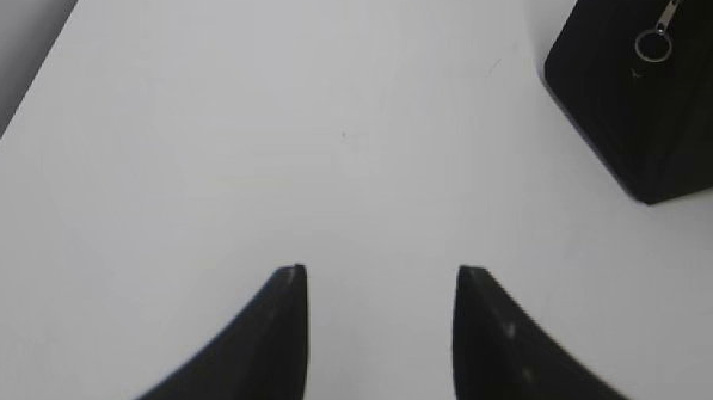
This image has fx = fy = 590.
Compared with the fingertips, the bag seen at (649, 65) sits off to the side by 18.0 centimetres right.
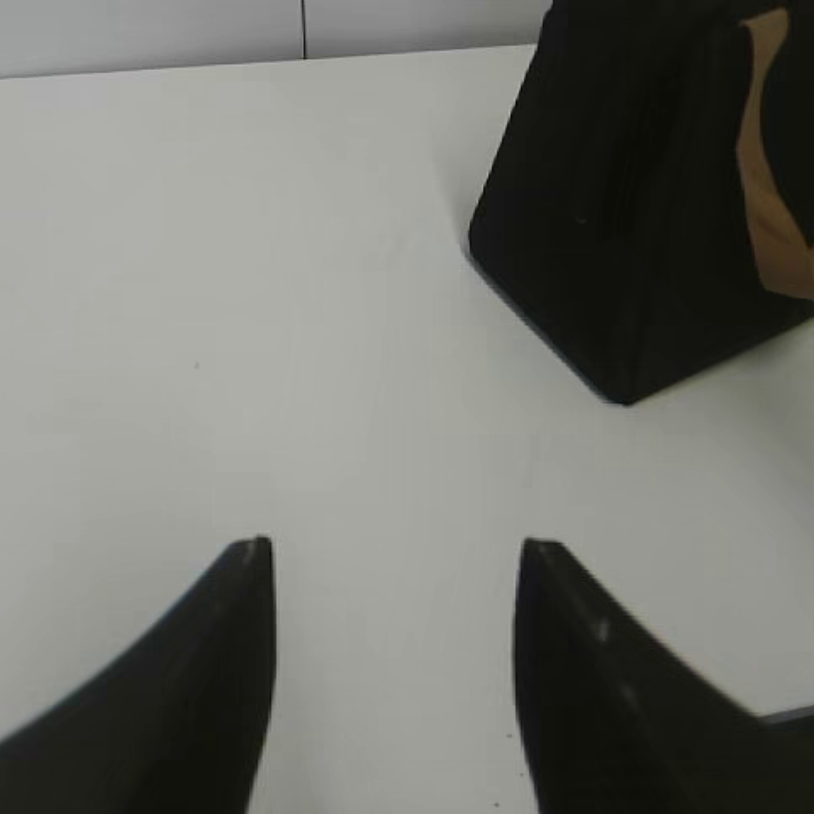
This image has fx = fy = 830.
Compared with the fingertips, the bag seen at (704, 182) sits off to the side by 14.2 centimetres right.
